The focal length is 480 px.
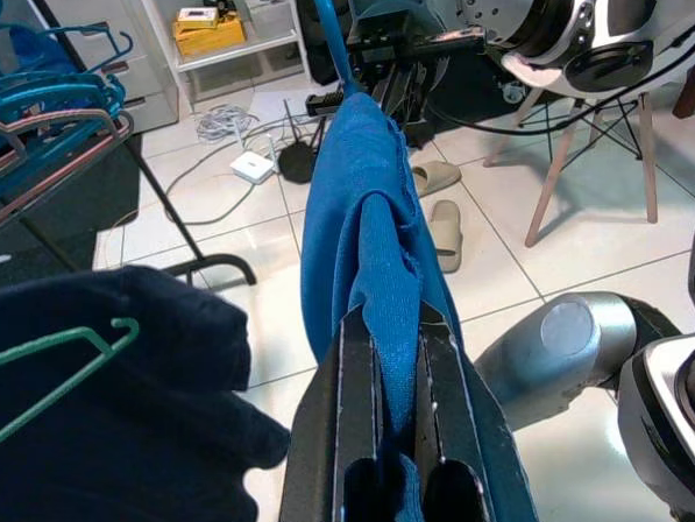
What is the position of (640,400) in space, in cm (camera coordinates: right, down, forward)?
(19.7, 9.3, 31.3)

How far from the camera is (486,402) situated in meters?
0.07

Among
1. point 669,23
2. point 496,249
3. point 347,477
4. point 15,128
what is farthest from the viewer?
point 496,249

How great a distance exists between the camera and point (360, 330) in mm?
82

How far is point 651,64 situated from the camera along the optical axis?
0.34m

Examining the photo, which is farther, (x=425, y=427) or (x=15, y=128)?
(x=15, y=128)

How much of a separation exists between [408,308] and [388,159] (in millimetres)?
77

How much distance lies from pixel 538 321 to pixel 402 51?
28.1cm

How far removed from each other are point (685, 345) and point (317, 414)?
33.4 cm

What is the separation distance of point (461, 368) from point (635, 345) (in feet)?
1.26

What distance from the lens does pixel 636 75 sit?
1.136ft

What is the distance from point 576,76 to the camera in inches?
14.16

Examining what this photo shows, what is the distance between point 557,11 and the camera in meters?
0.33

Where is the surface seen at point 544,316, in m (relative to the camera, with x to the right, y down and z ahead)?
(0.179, 0.050, 0.428)

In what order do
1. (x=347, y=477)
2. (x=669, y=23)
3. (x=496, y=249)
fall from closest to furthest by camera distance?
1. (x=347, y=477)
2. (x=669, y=23)
3. (x=496, y=249)

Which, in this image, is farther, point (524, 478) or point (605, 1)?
point (605, 1)

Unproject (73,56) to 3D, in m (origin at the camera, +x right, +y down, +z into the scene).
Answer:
(-0.485, -0.362, 0.817)

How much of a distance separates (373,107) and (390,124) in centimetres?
1.4

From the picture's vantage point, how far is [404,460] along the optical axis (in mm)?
72

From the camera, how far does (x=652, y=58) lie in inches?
13.30

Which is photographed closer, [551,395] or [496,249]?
[551,395]

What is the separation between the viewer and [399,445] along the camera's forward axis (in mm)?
74
